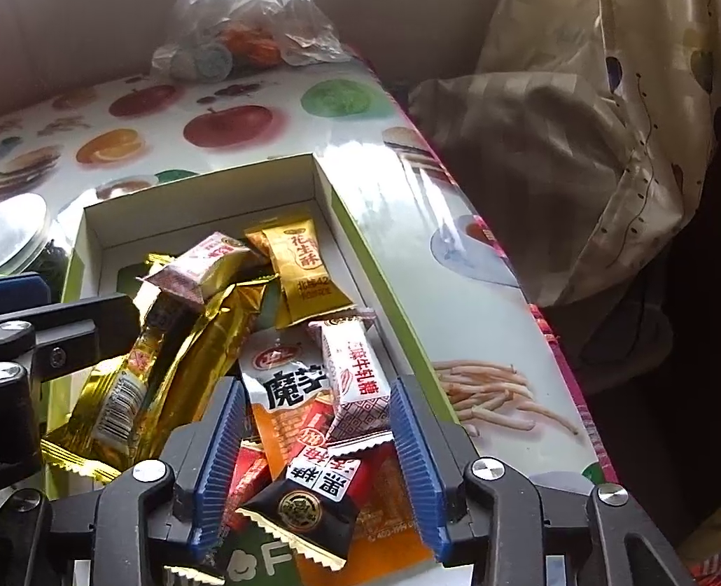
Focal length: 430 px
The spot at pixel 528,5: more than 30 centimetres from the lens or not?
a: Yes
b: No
a: Yes
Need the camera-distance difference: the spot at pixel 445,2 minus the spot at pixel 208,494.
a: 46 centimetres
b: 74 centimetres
a: 46 centimetres
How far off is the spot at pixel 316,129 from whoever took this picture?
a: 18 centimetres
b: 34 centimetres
b: 34 centimetres
